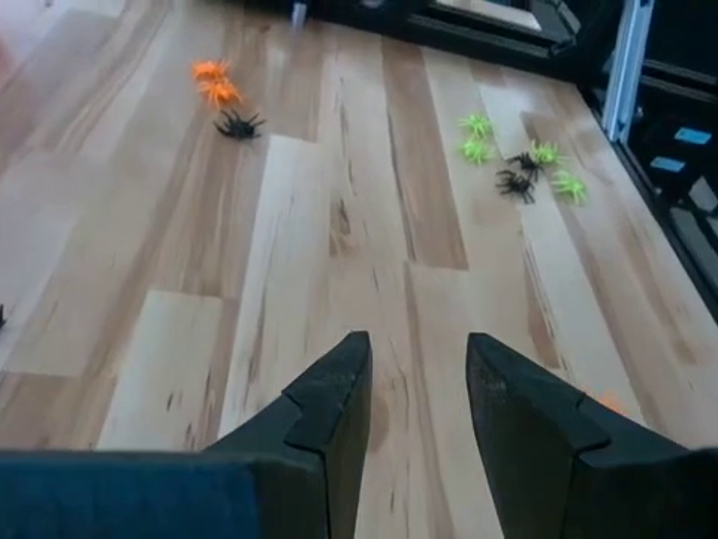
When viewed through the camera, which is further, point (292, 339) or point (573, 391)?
point (292, 339)

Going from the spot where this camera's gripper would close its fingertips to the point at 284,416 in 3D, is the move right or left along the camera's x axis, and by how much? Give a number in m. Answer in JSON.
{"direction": "left", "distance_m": 0.025}

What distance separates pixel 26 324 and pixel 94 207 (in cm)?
7.6

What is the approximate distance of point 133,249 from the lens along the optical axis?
25.3cm

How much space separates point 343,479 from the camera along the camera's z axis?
0.217 feet

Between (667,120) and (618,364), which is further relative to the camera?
(667,120)

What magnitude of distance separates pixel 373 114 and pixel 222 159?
13.7 centimetres

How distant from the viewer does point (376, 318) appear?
0.854ft

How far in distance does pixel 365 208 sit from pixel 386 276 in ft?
0.182

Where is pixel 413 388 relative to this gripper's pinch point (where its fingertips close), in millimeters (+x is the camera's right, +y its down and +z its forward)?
(12, 39, 129)

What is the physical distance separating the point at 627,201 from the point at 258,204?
306mm

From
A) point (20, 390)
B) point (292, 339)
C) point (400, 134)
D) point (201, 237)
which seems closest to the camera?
point (20, 390)

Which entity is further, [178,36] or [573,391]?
[178,36]

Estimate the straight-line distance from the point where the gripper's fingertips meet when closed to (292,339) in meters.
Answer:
0.140

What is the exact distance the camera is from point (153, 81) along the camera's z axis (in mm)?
348

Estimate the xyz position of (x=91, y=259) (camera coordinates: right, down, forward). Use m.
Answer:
(-0.131, -0.005, 0.243)

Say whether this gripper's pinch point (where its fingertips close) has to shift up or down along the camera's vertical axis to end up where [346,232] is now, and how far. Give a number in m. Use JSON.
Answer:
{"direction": "up", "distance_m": 0.042}

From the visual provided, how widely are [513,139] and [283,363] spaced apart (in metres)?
0.299

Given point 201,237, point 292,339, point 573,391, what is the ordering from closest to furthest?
point 573,391 → point 292,339 → point 201,237

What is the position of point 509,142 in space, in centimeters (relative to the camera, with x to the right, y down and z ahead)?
(13.0, -10.9, 41.3)

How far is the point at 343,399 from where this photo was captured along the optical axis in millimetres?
72

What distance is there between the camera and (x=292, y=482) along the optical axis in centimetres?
4.0

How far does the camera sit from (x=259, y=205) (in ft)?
0.964

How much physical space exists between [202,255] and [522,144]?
294 millimetres

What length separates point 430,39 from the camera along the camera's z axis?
0.497m

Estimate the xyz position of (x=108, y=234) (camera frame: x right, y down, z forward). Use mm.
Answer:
(-129, -18, 255)

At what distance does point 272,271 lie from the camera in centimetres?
26.4
